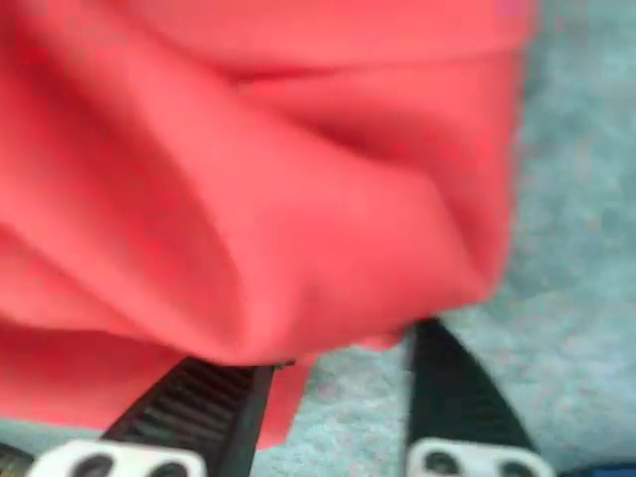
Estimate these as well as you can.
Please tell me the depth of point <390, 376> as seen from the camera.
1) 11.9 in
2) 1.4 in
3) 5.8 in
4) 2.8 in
3
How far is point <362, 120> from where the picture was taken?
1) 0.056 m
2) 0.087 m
2
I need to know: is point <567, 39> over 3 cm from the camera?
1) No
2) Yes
2
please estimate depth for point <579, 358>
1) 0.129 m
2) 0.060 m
1
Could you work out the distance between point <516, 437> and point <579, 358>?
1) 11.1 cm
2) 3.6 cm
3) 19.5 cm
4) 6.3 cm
4
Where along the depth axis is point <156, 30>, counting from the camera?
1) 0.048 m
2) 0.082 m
2
